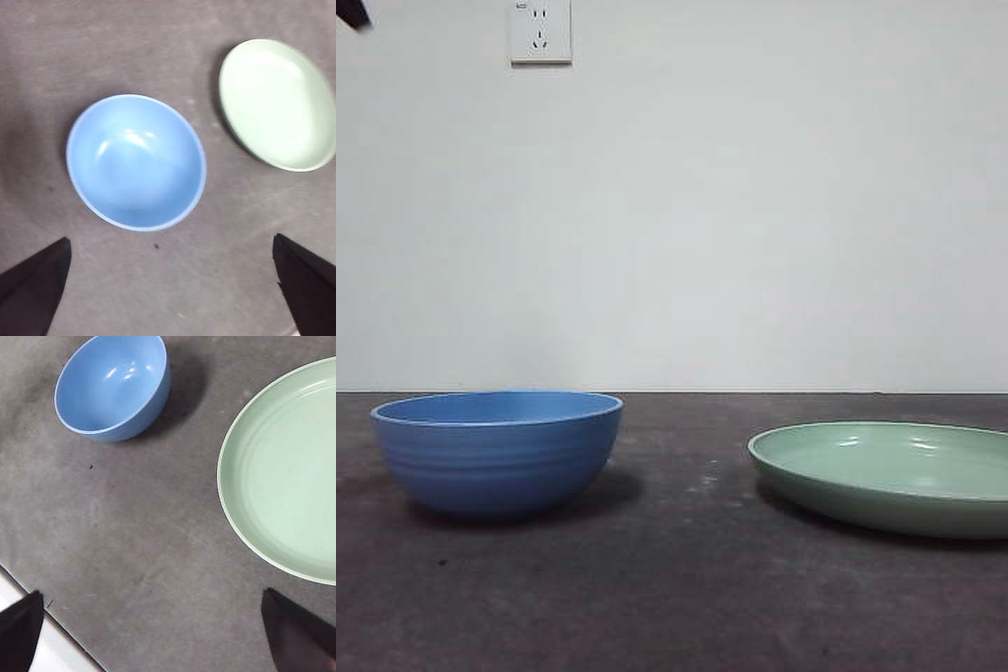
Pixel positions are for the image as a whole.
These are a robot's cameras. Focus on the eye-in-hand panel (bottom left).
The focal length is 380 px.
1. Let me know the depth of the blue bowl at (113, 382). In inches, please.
18.2 in
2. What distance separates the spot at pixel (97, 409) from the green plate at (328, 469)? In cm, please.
26.2 cm
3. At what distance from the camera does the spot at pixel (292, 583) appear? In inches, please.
12.2 in
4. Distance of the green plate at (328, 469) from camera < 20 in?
yes
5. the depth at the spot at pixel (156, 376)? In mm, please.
429 mm
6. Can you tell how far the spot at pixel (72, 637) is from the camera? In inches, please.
14.6 in
